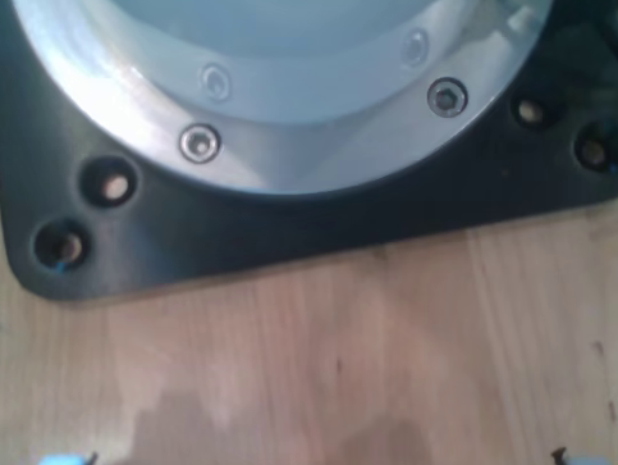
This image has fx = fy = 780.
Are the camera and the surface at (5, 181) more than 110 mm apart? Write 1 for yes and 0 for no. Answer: 1
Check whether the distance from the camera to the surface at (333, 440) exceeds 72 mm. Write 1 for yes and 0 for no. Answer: 1
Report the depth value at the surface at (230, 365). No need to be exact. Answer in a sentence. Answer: In this image, the depth of the surface at (230, 365) is roughly 178 mm.
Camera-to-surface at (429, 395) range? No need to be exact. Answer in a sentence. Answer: Looking through the camera, the surface at (429, 395) is about 176 mm away.
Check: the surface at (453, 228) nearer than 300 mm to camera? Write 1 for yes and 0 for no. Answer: 1
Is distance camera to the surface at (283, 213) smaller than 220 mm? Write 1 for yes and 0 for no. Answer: 1
